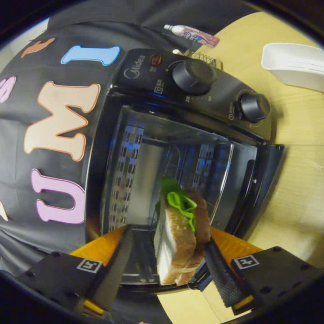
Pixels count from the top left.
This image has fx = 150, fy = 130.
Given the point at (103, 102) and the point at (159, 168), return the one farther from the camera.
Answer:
point at (159, 168)
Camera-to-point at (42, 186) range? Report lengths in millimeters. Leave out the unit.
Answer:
503
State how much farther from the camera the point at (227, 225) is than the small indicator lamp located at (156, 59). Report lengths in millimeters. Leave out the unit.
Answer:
73
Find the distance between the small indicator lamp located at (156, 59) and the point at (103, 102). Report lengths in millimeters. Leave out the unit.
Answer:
56
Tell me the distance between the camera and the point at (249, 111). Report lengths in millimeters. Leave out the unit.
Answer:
106
